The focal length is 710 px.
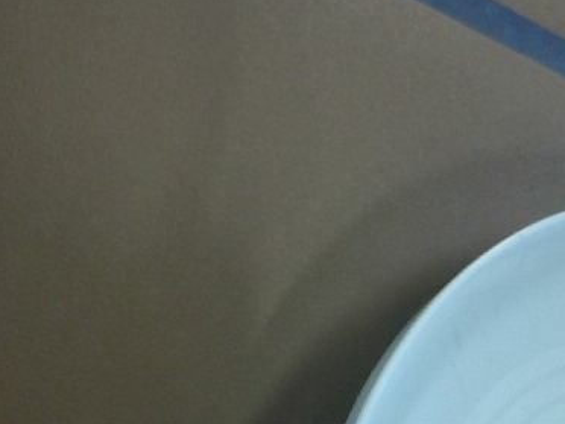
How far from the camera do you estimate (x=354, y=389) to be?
6.75 inches

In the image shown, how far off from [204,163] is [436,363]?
0.073 metres

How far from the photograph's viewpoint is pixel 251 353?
0.529 ft

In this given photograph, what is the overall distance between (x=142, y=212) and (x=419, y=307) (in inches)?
2.92

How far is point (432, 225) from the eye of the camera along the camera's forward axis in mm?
180

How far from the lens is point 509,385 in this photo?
180 millimetres

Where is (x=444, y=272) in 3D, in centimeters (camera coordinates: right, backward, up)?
(4.1, -18.2, -1.6)

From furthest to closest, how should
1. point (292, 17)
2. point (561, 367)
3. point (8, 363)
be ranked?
point (561, 367), point (292, 17), point (8, 363)

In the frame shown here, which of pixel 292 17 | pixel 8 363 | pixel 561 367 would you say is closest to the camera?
pixel 8 363

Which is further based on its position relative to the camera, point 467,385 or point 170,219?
point 467,385

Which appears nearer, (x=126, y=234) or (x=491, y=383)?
(x=126, y=234)

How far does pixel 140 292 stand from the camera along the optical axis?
0.498 ft

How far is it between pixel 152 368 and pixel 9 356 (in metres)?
0.030

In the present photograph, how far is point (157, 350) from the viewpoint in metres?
0.153

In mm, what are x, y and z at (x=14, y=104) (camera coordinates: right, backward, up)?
(-54, -142, 22)

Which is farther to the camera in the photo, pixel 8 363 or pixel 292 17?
pixel 292 17

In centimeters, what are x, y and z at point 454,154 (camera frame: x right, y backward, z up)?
(4.4, -18.3, 1.5)

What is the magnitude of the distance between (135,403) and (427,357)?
6.9cm

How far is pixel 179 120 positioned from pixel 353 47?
0.154 ft

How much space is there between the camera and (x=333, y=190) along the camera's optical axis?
170 mm

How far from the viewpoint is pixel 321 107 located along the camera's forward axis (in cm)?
16.9

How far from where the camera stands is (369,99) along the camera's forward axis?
0.570 feet
